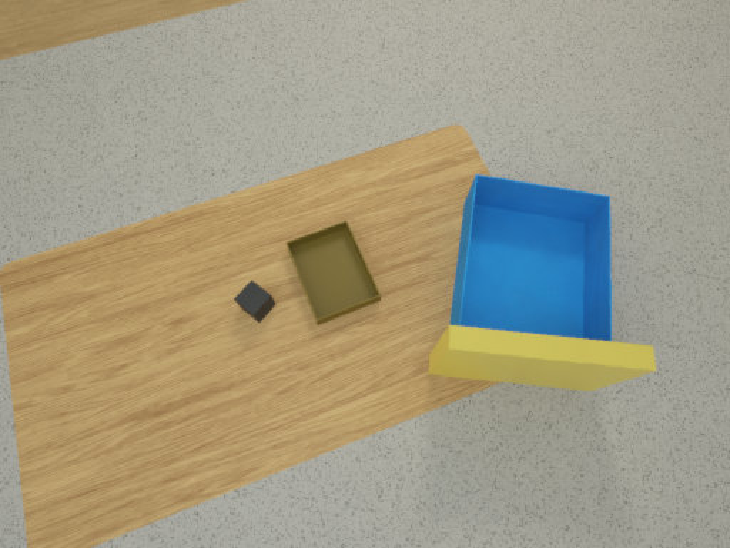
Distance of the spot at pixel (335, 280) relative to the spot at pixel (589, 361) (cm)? 32.5
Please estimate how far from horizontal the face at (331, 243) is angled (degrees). 1
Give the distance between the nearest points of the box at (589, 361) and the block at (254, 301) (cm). 21.2
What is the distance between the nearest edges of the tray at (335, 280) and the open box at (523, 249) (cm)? 9.5
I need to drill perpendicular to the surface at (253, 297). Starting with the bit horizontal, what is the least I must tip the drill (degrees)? 90
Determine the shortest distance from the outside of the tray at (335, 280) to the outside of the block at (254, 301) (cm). 4.1
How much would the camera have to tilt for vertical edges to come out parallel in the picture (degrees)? 68
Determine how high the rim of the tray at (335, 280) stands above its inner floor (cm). 1.9
